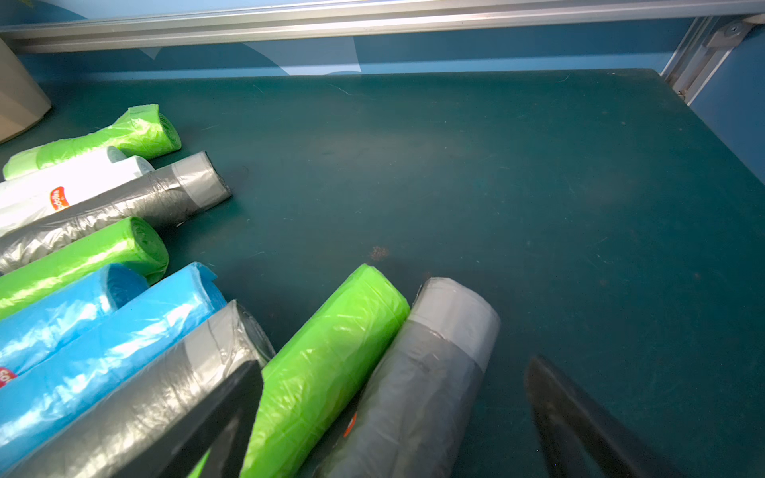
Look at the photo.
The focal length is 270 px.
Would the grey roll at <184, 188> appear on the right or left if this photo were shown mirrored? right
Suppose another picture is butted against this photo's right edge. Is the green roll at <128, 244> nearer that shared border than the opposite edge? no
